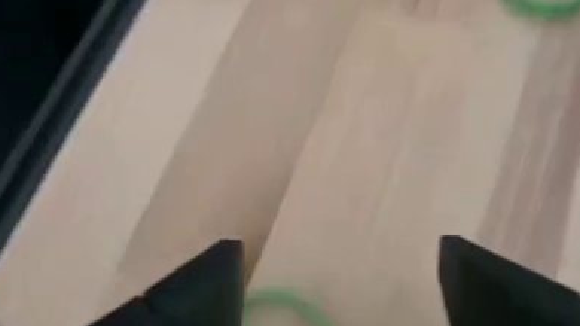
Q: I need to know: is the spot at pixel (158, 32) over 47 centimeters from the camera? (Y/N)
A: N
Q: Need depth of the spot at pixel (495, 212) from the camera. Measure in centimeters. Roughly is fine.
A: 16 centimeters
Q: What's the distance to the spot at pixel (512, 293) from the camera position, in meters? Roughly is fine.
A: 0.07 meters
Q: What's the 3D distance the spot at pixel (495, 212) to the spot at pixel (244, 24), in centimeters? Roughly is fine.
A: 13 centimeters
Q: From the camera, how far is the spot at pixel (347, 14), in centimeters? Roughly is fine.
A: 20 centimeters
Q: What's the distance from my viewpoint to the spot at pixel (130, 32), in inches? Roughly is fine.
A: 8 inches
